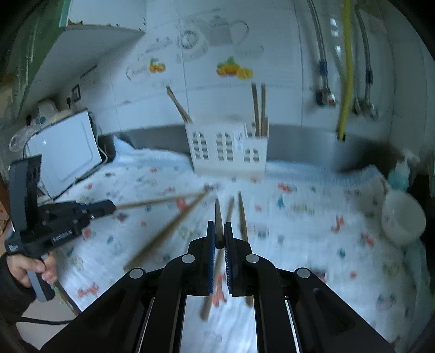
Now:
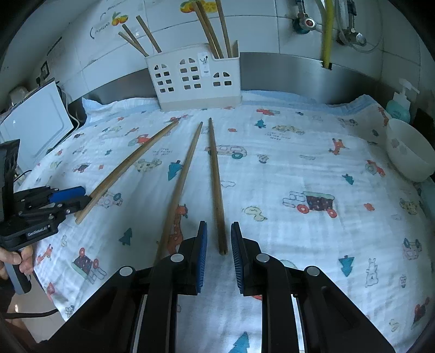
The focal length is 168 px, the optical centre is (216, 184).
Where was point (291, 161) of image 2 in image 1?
[300, 240]
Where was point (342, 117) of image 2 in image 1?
[348, 188]
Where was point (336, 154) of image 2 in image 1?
[337, 232]
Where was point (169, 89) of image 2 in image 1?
[204, 156]
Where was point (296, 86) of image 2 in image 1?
[313, 157]
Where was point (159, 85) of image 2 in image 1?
[195, 151]
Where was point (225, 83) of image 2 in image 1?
[253, 159]
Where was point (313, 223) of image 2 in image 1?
hidden
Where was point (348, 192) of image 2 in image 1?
[339, 264]
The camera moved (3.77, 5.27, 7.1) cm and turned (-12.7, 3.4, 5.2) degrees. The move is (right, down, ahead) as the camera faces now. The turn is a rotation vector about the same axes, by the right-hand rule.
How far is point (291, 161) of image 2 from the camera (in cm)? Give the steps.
Match in image 1: (300, 240)
Lens distortion: too large to triangulate
Estimated depth ≈ 18.7 cm
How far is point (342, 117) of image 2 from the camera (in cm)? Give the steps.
Match in image 1: (348, 188)
Lens distortion: too large to triangulate
Estimated depth ≈ 26.3 cm
